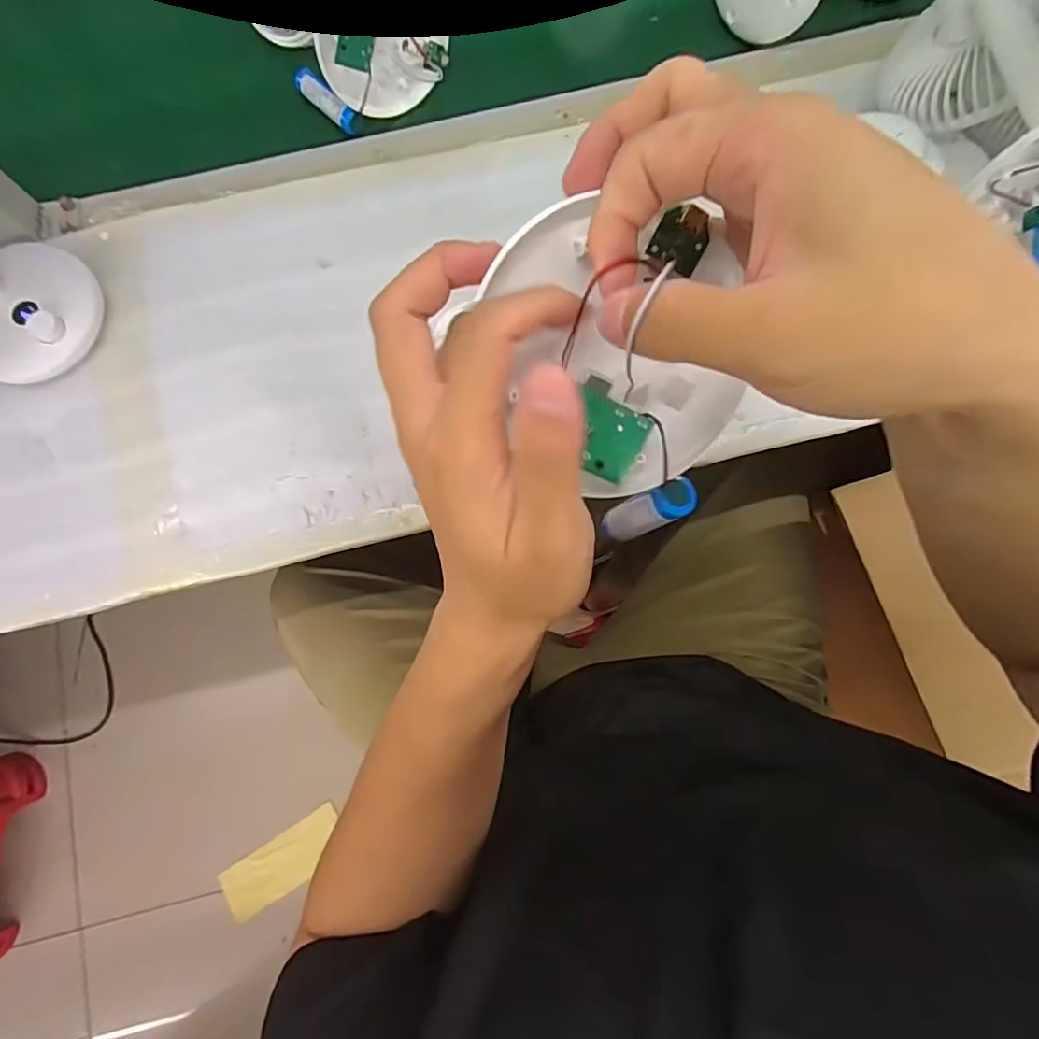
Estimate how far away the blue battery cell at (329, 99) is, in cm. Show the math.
Edge pixels: (296, 73), (357, 132)
Physical size ≈ 7.3 cm
Size in pixels = √((357 - 296)² + (132 - 73)²) = 85 px
Focal length ≈ 540 px
Distance from the camera = focal length · physical size / size in pixels = 540 · 7.3 / 85 = 46.4 cm
